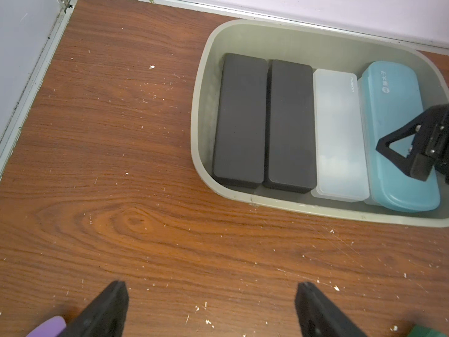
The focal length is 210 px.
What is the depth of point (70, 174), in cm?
29.3
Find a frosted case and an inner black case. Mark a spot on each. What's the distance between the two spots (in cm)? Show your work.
Frosted case: at (337, 134), depth ~ 30.1 cm
Inner black case: at (290, 124), depth ~ 30.1 cm
Difference across the image ~ 7.0 cm
Depth difference = 30.1 - 30.1 = 0.0 cm
Total distance = sqrt(difference across the image**2 + depth difference**2) = sqrt(7.0**2 + 0.0**2) = 7.0 cm
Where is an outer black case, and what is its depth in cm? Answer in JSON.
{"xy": [238, 117], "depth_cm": 29.7}
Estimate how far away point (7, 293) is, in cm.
24.4
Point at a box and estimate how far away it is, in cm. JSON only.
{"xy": [299, 36], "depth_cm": 32.1}
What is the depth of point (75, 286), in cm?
25.0
